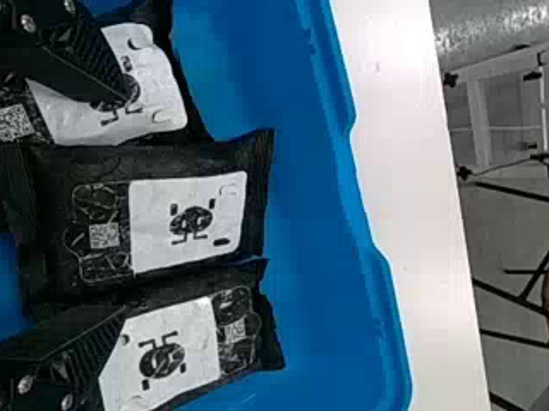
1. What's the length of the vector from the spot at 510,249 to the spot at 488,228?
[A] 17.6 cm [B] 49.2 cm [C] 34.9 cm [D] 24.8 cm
[D]
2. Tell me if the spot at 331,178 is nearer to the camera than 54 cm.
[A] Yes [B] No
[A]
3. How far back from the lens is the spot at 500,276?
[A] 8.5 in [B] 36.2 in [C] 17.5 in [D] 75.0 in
[D]
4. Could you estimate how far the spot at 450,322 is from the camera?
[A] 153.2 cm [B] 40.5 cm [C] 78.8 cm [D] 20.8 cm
[B]
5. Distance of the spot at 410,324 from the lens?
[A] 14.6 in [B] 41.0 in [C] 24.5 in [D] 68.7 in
[A]
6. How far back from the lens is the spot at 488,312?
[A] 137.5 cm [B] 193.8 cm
[B]
